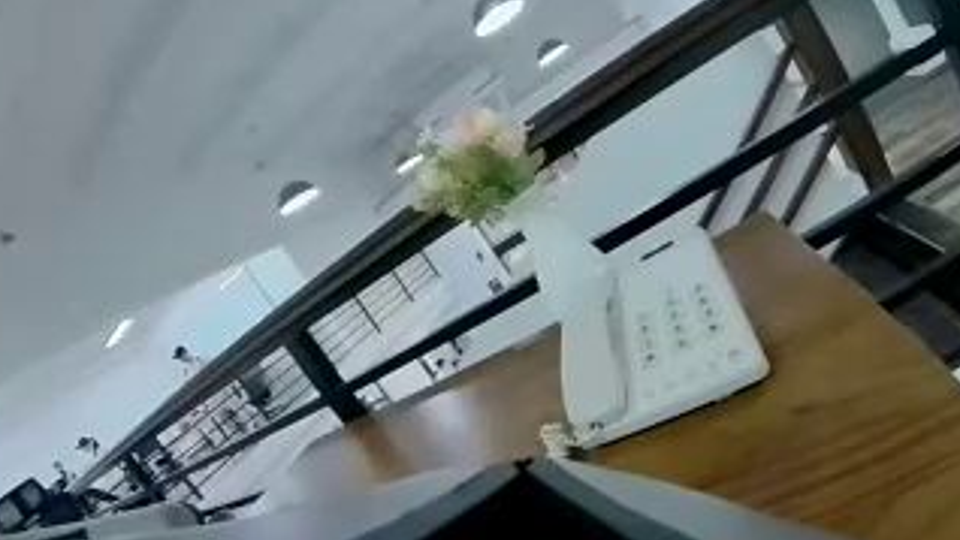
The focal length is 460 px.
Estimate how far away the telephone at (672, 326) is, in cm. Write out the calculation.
Physical size ≈ 19.9 cm
Endpoints: (563, 378), (735, 297)
Size in pixels = √((735 − 563)² + (378 − 297)²) = 190 px
Distance = focal length × physical size ÷ size in pixels = 460 × 19.9 ÷ 190 = 48.2 cm
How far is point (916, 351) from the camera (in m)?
0.284
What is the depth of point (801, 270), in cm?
50.0
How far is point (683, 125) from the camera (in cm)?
220.7
